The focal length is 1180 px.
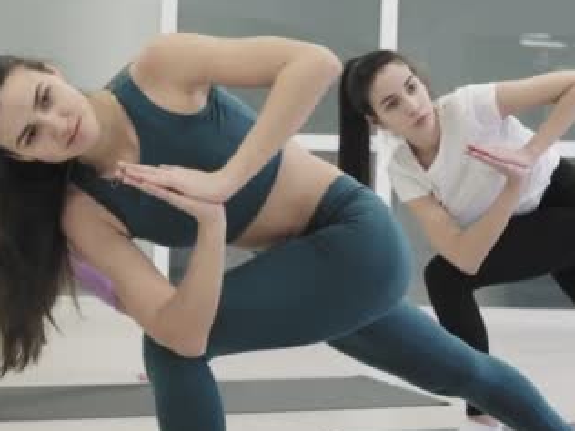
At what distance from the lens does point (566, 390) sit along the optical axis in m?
4.07

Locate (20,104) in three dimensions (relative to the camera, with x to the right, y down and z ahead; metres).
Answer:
(-0.40, -0.17, 1.76)

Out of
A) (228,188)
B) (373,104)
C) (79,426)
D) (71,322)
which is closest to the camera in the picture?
(228,188)

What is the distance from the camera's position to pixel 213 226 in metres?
1.74

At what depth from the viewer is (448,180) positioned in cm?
277

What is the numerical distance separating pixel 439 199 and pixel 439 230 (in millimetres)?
127

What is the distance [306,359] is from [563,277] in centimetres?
190

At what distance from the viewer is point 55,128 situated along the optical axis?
1.76 metres

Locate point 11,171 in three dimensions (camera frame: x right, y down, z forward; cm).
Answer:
(-44, -7, 189)

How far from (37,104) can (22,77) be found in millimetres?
55

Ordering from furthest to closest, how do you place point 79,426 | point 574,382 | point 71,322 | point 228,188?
point 71,322, point 574,382, point 79,426, point 228,188

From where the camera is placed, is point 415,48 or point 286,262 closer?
point 286,262

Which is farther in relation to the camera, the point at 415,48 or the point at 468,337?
the point at 415,48

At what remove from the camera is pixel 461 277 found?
9.40 ft

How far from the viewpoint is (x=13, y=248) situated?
1907 millimetres

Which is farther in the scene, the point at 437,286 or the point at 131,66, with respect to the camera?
the point at 437,286

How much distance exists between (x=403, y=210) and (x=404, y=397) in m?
3.06

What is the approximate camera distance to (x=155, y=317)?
1786 mm

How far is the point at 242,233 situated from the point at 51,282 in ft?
1.07

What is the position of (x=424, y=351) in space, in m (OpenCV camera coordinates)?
(0.25, 0.24, 2.12)

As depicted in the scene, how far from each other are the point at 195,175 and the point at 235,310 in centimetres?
24

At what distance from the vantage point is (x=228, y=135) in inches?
75.7

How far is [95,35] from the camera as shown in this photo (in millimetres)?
6719
